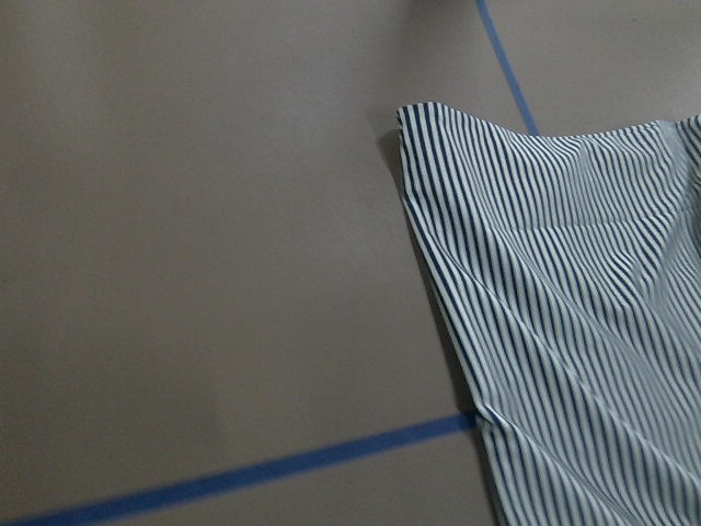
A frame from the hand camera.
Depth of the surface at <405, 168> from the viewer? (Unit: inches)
13 inches
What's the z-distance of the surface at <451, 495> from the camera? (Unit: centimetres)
27 centimetres
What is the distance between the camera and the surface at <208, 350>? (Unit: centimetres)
26 centimetres
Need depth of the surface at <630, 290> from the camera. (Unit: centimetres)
37 centimetres
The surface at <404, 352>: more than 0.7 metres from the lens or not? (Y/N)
N
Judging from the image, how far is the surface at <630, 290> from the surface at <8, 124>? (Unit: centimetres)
41 centimetres
